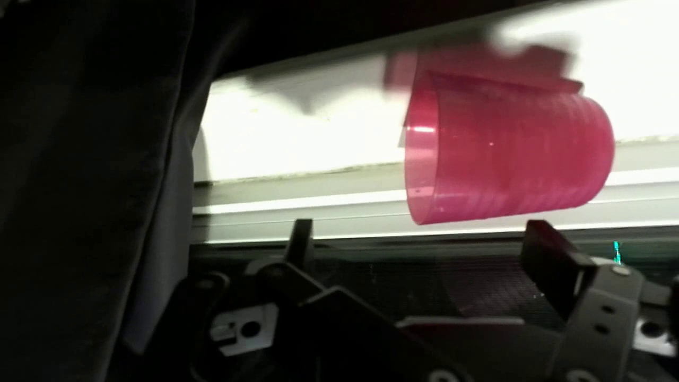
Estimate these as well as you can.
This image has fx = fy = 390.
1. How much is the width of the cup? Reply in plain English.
Side to side, the width of the cup is about 2.5 inches.
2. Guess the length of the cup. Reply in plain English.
Measured end to end, the cup is approximately 4.2 inches.
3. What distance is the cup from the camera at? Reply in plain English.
The z-distance from the camera to the cup is 6.8 inches.
